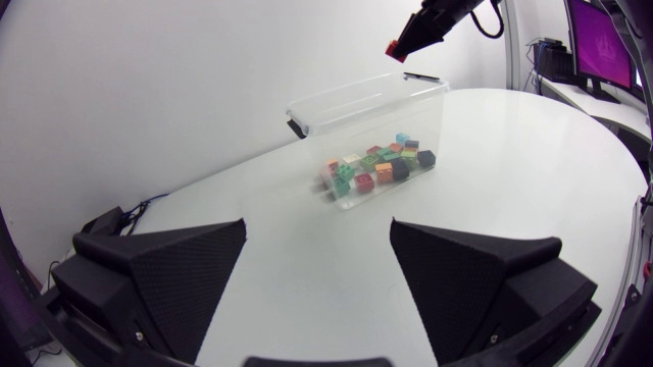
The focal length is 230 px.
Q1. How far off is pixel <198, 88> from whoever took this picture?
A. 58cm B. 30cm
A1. A

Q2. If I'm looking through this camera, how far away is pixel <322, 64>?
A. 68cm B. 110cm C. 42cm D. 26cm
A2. A

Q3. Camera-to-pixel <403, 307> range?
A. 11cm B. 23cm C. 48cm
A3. B

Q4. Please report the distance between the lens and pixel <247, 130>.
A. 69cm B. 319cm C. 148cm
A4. A

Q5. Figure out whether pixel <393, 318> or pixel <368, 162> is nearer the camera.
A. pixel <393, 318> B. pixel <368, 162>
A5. A

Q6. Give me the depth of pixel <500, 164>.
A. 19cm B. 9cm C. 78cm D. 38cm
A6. D

